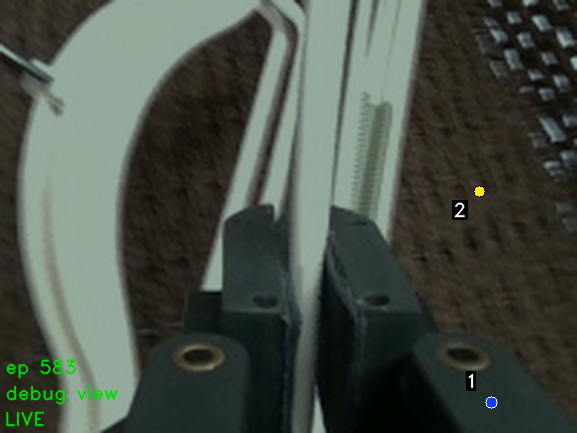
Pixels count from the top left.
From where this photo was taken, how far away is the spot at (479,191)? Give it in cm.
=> 26.8 centimeters
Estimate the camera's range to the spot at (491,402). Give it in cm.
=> 6.6 centimeters
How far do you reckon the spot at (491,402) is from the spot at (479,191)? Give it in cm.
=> 21.3 centimeters
